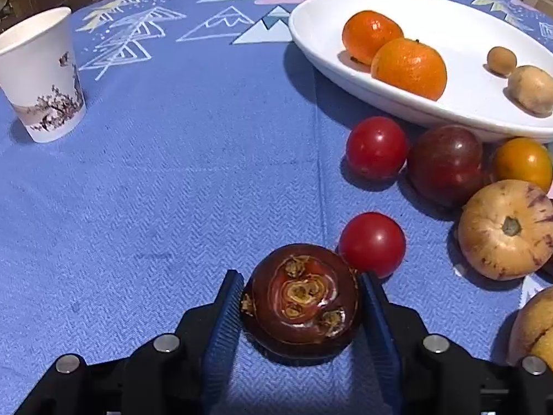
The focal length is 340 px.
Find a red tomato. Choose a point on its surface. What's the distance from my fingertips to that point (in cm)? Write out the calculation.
Where the fingertips would meet: pixel (299, 284), depth ≈ 13.1 cm
Red tomato: pixel (370, 242), depth ≈ 12.3 cm
Ahead = object depth − fingertip depth = 12.3 − 13.1 = -0.8 cm
Right of the fingertips ≈ 2.7 cm
Down from the fingertips ≈ -1.8 cm
Straight-line distance = √(ahead² + right² + down²) = √((-0.8)² + 2.7² + (-1.8)²) = 3.3 cm
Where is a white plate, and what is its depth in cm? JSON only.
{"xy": [462, 33], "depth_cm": 30.0}
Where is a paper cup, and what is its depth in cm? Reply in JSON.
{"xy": [31, 60], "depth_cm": 15.0}
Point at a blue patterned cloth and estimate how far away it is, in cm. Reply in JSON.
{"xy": [202, 160], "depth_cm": 18.2}
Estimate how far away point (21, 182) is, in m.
0.168
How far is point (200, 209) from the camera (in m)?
0.160
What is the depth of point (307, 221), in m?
0.156
